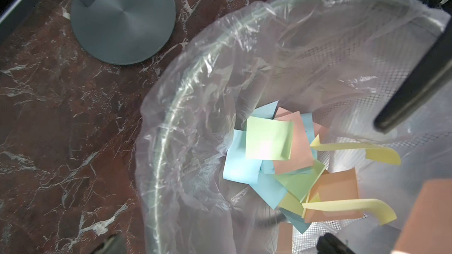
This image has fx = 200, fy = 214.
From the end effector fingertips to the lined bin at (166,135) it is 5.6 cm.
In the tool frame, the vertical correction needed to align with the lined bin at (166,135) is 3.6 cm up.
